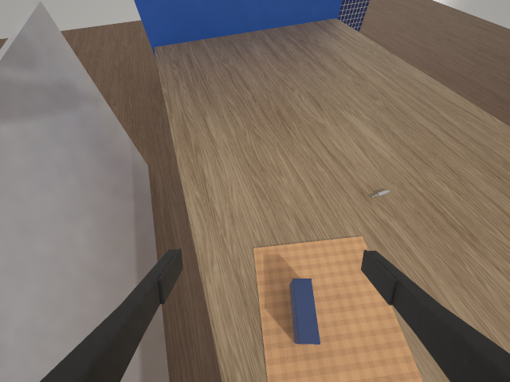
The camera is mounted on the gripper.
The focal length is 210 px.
Estimate how far the block at <304, 312> sits to the left or right of the gripper tips. Round it. -> Right by 0.07 m.
Would a 0.3 m advance of the TCP along its approach vector fall short of the block at <304, 312>? Reply YES or NO. -> NO.
Give me the in-plane correction for aiming the gripper at the spot at <241, 381>. Round it. -> Left by 0.03 m and down by 0.33 m.
To line the hand up with the spot at <276, 276>, how far left or right, and how far up or down? Round it. -> Right by 0.04 m and down by 0.22 m.
How far in front of the tool tip does the spot at <374, 353> sit along the approach axis, ignoring sideways offset? Round it. -> 0.18 m.
